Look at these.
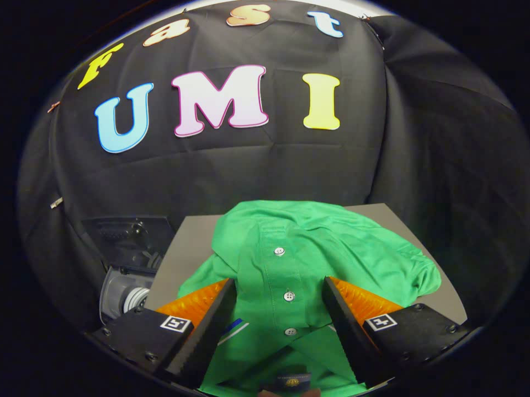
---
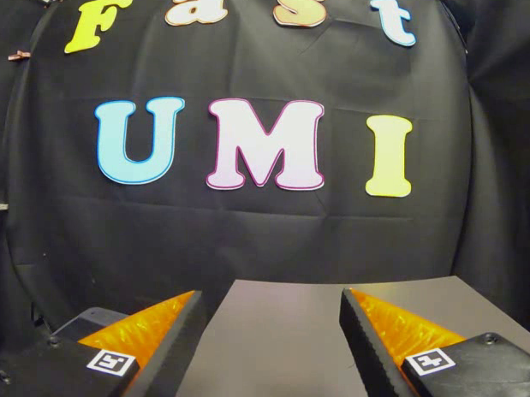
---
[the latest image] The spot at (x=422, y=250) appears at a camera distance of 0.796 meters.
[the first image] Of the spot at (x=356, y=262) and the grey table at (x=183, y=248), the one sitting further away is the grey table at (x=183, y=248).
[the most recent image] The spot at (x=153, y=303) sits 0.800 meters from the camera.
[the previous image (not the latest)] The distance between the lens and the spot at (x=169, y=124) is 0.572 meters.
